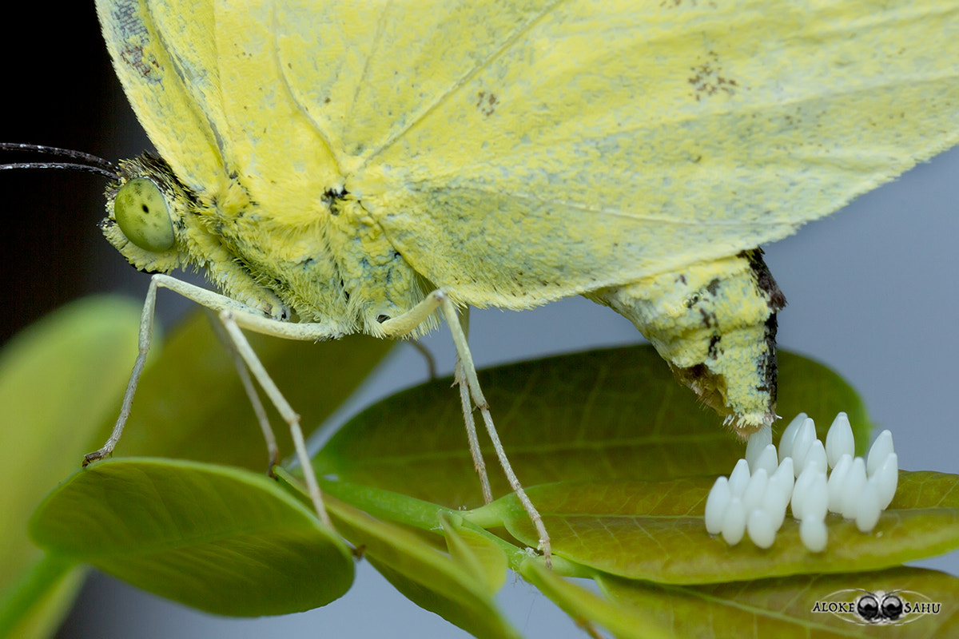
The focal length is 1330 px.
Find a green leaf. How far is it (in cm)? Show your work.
Pixel: (563, 426)
Opposite edges: (317, 457), (854, 395)
Apparent size = √((854 - 317)² + (457 - 395)²) = 541 px
Real size ≈ 1.4 cm
Depth = focal length · real size / apparent size = 1330 · 1.4 / 541 = 3.4 cm
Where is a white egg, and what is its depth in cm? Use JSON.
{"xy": [716, 505], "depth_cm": 2.9}
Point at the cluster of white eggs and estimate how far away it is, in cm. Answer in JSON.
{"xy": [802, 484], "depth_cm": 2.9}
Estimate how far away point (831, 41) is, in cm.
3.2
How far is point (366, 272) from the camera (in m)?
0.036
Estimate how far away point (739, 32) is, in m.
0.033
